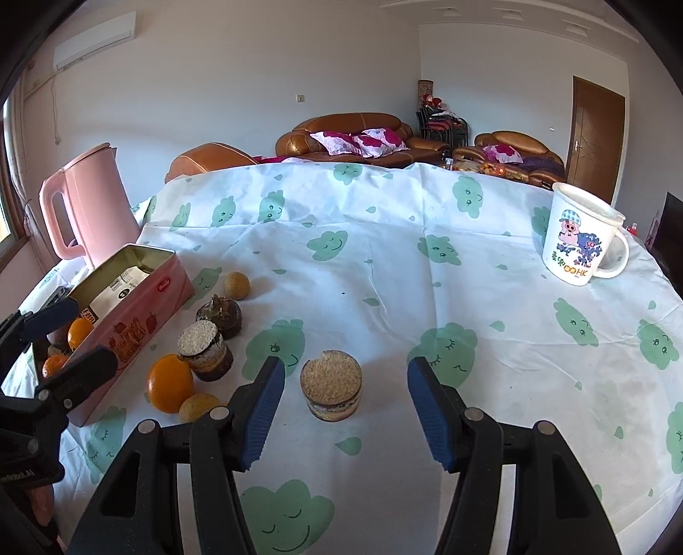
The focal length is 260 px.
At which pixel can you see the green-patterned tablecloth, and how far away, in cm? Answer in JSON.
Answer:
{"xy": [384, 256], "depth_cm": 26.9}

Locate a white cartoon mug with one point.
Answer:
(581, 239)

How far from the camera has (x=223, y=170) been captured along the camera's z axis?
419 mm

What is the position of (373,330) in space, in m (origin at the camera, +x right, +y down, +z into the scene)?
(0.021, 0.027, 0.189)

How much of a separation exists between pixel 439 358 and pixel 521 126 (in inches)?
170.22

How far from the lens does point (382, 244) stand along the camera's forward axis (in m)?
0.289

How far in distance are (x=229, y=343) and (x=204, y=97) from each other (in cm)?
261.1

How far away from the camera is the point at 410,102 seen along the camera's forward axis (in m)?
3.322

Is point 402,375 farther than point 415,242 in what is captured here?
No

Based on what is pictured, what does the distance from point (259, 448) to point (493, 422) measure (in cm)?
7.6

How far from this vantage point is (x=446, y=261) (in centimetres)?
25.5

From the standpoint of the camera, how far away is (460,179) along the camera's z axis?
0.317 meters

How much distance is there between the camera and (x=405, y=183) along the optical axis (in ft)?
1.083

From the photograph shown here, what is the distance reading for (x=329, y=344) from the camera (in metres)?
0.184

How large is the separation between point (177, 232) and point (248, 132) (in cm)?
241.6

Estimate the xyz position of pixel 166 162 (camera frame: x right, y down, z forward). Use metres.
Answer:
(-1.586, -1.172, 1.706)

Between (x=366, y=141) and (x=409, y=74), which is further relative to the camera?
(x=409, y=74)

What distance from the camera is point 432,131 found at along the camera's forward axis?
3.250 m

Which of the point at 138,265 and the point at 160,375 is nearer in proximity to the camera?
the point at 160,375
